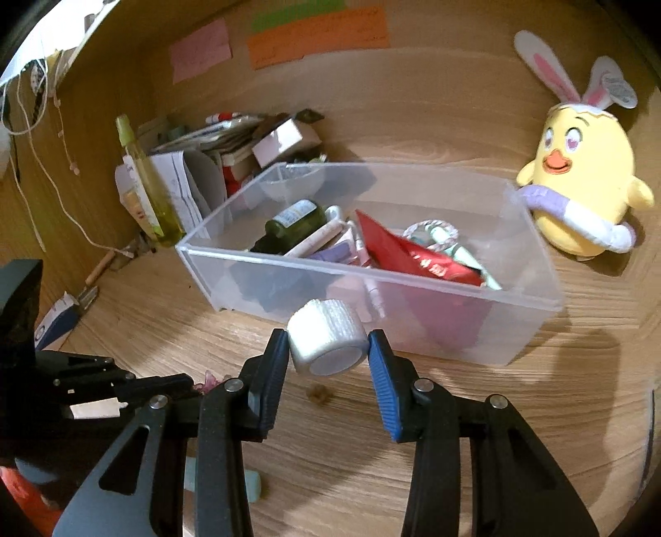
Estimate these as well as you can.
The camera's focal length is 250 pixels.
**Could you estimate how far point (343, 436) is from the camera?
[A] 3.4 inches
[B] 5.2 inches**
B

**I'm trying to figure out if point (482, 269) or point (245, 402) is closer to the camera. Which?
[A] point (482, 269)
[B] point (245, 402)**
B

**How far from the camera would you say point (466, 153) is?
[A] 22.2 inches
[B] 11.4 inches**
B

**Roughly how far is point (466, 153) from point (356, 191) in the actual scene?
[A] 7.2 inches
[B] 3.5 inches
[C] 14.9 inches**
A

